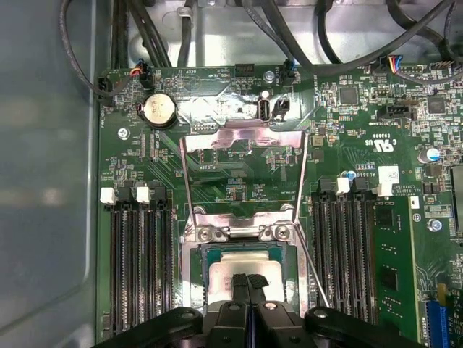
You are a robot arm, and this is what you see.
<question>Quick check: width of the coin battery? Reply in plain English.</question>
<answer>The coin battery has a width of 2.2 cm.</answer>
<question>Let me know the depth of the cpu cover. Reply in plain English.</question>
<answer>The depth at the cpu cover is 17.8 cm.</answer>
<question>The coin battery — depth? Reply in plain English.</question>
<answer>The picture puts the coin battery at a depth of 17.9 cm.</answer>
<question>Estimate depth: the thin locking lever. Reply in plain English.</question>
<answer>In camera coordinates, the thin locking lever has a depth of 17.3 cm.</answer>
